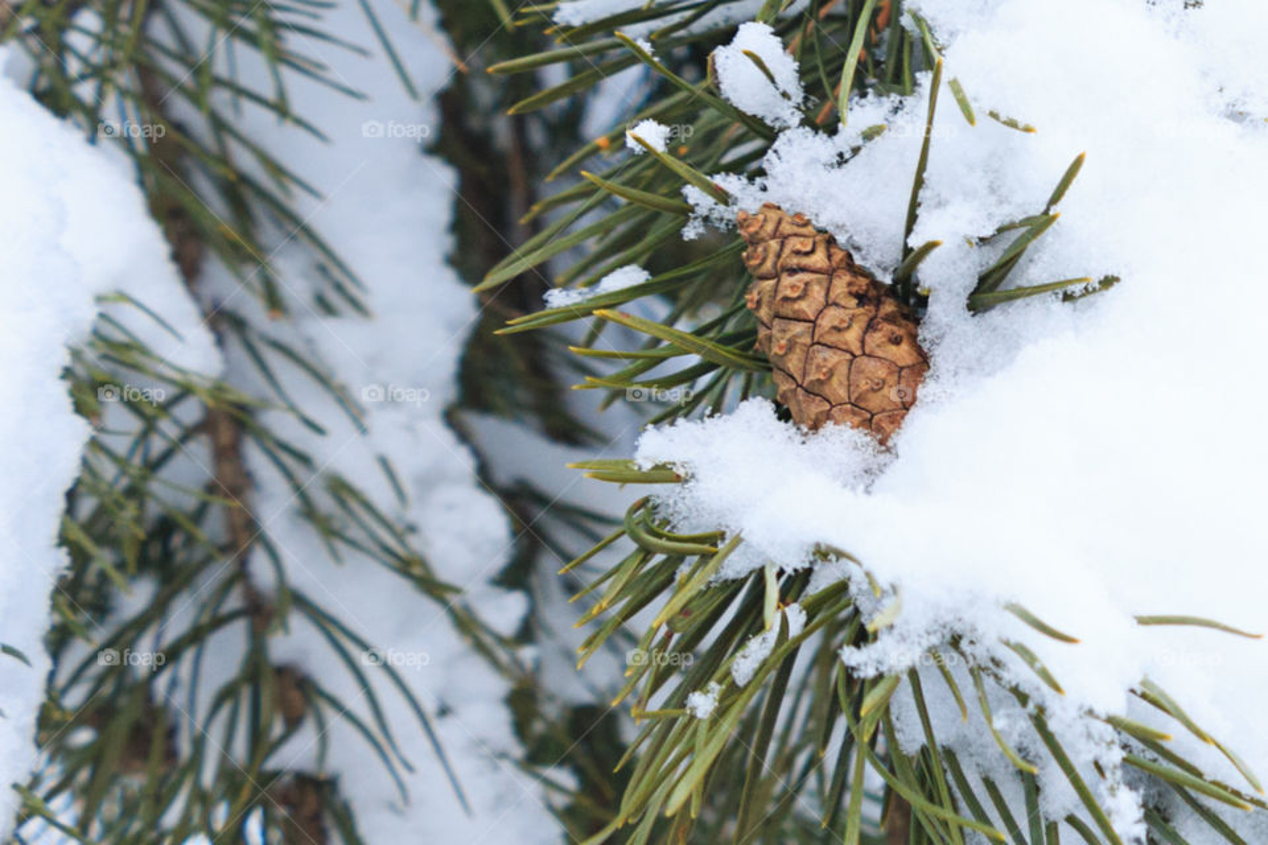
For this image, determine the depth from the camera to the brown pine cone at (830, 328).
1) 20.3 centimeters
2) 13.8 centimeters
1
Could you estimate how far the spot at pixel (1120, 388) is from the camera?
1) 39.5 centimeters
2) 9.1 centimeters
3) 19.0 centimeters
3
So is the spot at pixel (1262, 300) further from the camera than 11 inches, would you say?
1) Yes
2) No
2
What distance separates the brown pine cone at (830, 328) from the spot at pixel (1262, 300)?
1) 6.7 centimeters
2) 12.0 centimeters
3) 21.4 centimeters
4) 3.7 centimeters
1
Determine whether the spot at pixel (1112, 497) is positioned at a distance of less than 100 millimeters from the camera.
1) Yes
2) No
2
